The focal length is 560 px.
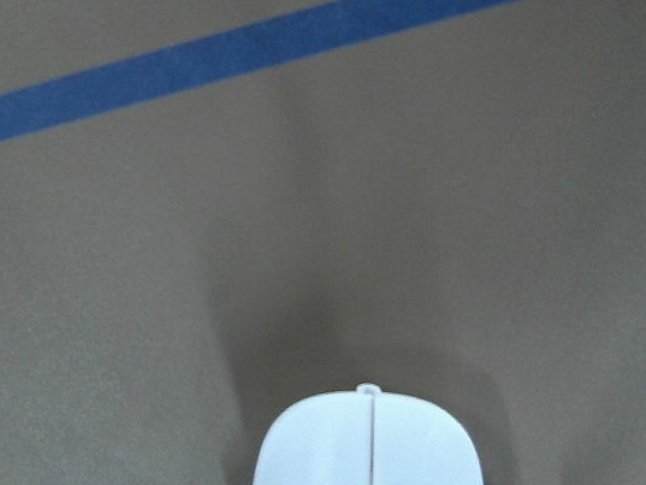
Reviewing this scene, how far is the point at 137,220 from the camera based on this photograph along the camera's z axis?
14.0 cm

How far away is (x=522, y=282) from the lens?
143 millimetres

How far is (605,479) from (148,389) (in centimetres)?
12.9

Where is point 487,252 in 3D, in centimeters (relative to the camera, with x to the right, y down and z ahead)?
(4.2, 0.2, 14.1)

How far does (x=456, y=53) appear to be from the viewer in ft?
0.429

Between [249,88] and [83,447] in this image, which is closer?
[249,88]

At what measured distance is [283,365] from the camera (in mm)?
148

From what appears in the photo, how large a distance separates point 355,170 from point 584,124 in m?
0.056

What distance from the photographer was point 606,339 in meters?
0.146

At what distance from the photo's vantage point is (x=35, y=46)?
0.131 meters

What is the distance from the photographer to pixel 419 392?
149 mm

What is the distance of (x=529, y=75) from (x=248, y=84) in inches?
2.61

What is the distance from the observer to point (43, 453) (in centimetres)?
15.5

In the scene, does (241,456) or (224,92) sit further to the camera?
(241,456)

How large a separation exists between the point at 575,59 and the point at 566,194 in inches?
1.25

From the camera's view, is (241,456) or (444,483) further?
(241,456)

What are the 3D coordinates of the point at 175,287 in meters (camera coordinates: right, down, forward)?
(-0.038, 0.011, 0.144)

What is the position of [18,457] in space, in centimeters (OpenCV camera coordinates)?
(-8.5, 6.0, 15.5)

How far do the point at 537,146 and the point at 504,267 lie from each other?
0.102 feet

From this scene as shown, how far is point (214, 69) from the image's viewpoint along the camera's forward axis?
13.2cm
